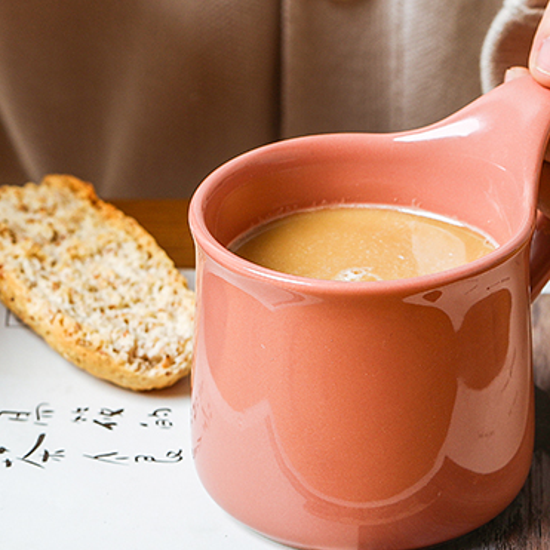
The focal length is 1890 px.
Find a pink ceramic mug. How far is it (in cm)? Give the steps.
Position in the image: (377, 350)
Opposite edges: (292, 541), (524, 74)
Size in pixels = √((524 - 292)² + (541 - 74)²) = 521 px
Real size ≈ 12.5 cm
Distance = focal length × real size / size in pixels = 1890 × 12.5 / 521 = 45.3 cm
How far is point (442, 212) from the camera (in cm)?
49.5
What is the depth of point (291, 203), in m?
0.493
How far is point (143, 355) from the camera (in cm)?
52.0
